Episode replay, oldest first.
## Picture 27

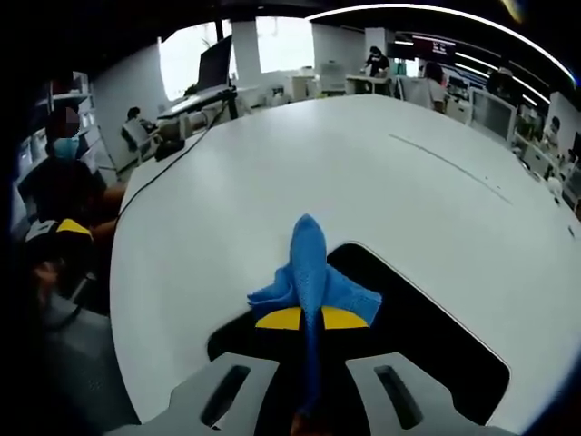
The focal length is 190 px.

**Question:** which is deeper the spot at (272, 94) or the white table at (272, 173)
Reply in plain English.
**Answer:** The spot at (272, 94) is further away.

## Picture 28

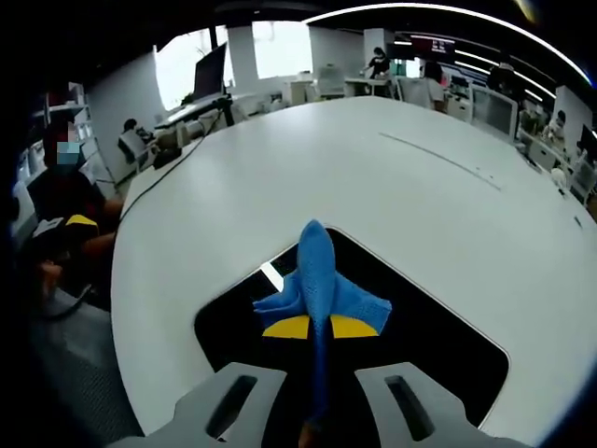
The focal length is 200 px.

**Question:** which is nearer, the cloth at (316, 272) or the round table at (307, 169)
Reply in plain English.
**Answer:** It looks like the cloth is nearer.

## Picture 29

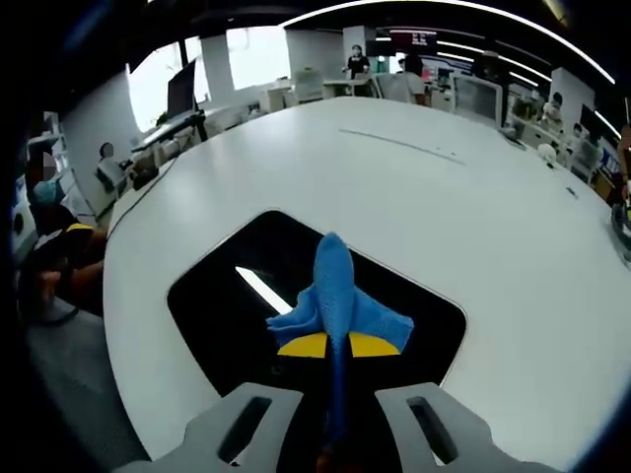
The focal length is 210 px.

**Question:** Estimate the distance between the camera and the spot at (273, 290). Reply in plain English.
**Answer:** Roughly 15.7 cm from the viewpoint.

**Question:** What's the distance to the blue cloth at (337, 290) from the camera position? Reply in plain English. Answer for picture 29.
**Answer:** Approximately 11.9 cm.

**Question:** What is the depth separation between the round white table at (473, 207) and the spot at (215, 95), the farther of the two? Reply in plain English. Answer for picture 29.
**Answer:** The spot at (215, 95) sits 304.6 cm further back.

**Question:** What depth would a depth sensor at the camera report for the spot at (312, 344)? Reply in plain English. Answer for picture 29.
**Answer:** The depth is 9.3 cm.

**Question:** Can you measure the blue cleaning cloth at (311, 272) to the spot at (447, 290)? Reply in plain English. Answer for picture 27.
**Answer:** Looks like 12.5 cm.

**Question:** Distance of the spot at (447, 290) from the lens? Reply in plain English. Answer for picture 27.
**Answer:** The camera is 12.6 cm from the spot at (447, 290).

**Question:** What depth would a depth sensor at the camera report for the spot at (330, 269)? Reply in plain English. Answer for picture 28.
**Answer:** Somewhere near 12.1 cm.

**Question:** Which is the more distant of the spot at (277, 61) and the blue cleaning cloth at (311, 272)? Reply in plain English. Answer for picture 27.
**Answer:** Looks like the spot at (277, 61).

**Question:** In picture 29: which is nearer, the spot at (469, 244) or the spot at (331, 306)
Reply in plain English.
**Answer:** The spot at (331, 306) is closer to the camera.

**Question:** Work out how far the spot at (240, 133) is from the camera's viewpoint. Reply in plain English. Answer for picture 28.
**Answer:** Its depth is about 48.4 cm.

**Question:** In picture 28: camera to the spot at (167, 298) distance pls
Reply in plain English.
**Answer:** 14.9 cm, roughly.

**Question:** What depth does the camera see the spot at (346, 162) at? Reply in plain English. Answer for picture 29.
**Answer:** I'd estimate 31.3 cm.

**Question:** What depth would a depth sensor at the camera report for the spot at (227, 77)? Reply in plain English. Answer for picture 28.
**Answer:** I'd estimate 326.2 cm.

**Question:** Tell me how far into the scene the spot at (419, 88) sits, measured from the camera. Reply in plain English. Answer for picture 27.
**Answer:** About 122.2 cm.

